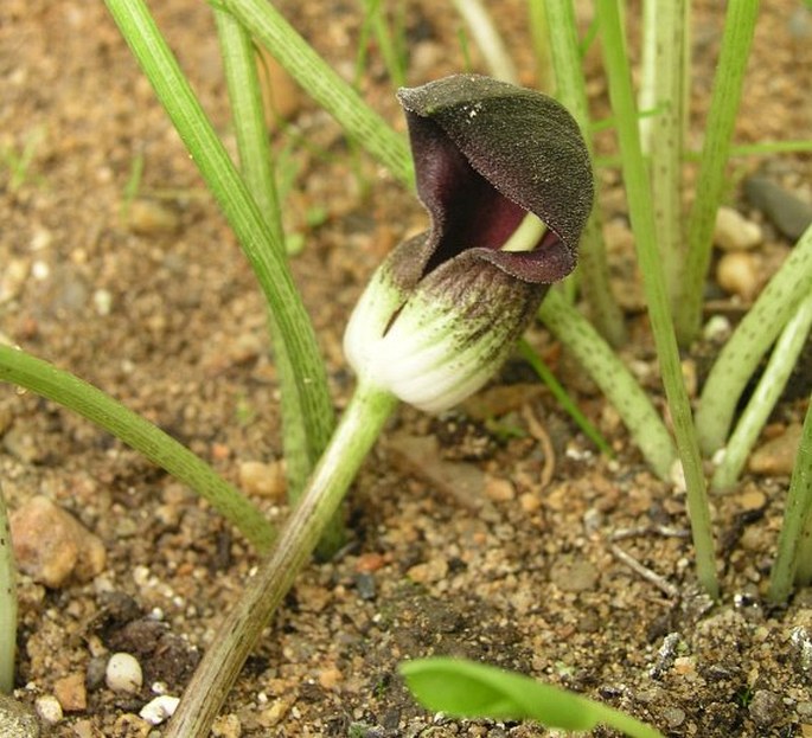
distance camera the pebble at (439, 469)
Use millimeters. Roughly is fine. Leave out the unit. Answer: 251
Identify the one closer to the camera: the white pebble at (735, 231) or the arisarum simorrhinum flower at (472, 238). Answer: arisarum simorrhinum flower
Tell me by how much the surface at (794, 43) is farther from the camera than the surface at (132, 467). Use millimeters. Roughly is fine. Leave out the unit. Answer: 55
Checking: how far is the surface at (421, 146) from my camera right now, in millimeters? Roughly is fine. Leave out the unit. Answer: 227
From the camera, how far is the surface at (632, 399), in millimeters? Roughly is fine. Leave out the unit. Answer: 245
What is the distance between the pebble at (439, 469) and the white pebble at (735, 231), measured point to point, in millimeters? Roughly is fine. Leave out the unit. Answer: 58
